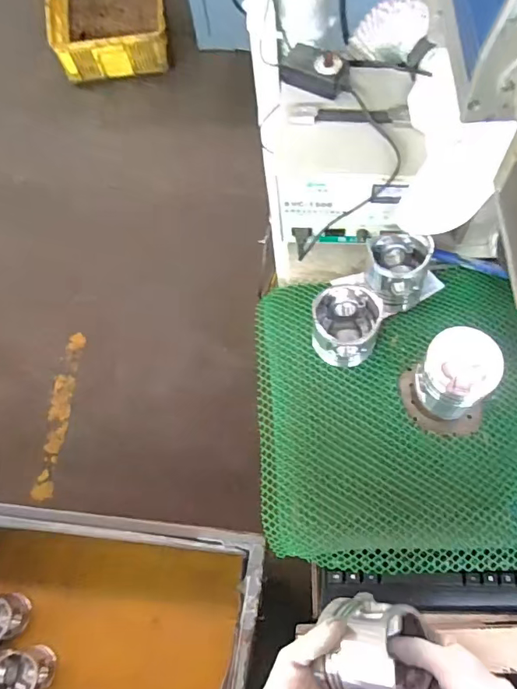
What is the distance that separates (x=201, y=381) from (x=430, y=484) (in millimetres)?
1172

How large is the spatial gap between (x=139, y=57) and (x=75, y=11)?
45.9 cm

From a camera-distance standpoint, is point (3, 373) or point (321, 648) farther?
point (3, 373)

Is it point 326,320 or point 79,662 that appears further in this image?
point 79,662

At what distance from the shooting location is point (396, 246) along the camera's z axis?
2.258 ft

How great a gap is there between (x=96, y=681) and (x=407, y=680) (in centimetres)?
79.0

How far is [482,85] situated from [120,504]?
1.520 metres

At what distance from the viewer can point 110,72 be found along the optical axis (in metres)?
1.982

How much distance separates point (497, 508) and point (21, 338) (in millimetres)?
1621

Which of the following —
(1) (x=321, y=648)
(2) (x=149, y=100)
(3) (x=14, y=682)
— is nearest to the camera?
(1) (x=321, y=648)

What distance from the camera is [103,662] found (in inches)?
35.91

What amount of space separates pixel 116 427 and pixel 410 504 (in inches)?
47.88

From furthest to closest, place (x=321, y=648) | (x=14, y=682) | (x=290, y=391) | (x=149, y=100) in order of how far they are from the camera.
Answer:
(x=149, y=100) > (x=14, y=682) > (x=290, y=391) > (x=321, y=648)

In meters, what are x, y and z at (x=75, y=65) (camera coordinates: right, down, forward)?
(-0.658, -1.005, 1.954)

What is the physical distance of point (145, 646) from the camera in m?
0.931

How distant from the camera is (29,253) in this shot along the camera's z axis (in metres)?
1.769

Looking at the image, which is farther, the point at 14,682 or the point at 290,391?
the point at 14,682

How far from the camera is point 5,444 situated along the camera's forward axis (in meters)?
1.641

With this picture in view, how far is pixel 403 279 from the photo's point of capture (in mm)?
653

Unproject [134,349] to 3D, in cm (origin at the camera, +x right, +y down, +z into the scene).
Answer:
(-41.9, 3.3, 165.9)

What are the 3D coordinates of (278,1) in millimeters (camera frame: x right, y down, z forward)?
(33, -459, 706)

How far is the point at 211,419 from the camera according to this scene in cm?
166.8

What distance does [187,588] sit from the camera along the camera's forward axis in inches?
38.49
